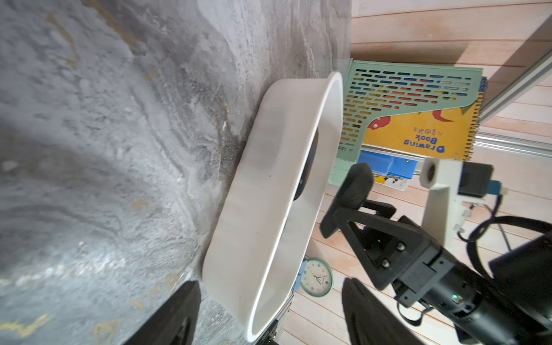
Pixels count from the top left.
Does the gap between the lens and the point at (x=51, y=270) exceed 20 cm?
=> no
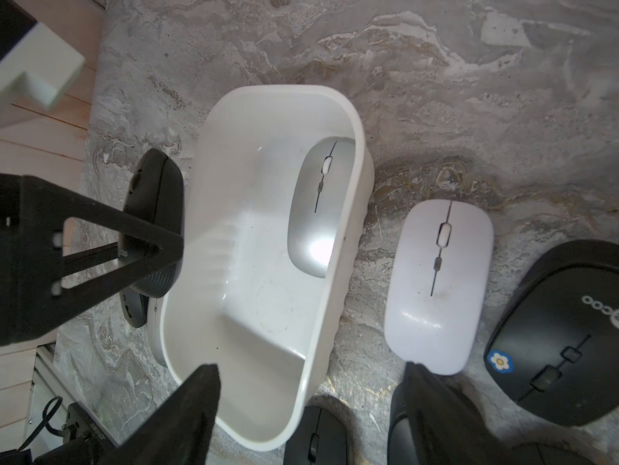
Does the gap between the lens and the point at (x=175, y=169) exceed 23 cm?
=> no
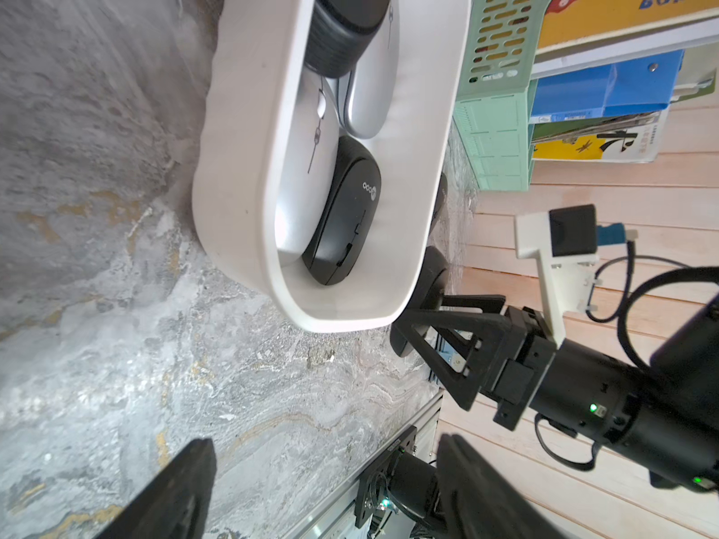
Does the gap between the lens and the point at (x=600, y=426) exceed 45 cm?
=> no
